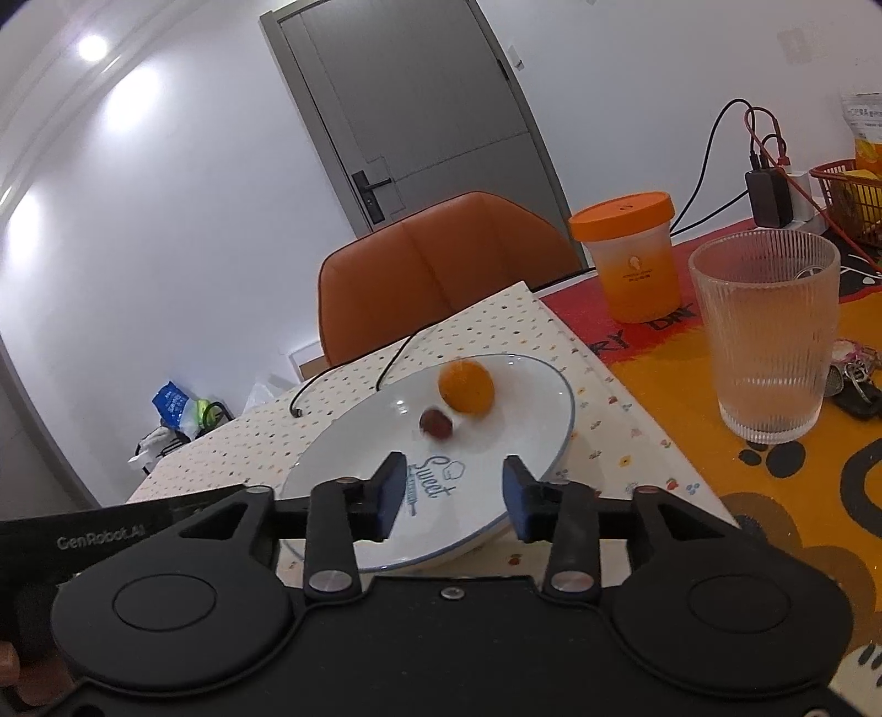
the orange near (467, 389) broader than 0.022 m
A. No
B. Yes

B. Yes

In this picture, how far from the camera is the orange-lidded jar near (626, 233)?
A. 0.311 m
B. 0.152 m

A. 0.311 m

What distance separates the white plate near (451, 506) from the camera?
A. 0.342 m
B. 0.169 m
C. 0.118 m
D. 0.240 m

D. 0.240 m

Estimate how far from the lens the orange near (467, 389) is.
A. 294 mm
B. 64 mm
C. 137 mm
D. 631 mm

A. 294 mm

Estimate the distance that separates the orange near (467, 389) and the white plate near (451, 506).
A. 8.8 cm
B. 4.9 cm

A. 8.8 cm

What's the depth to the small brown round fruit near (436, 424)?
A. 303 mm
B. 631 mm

A. 303 mm

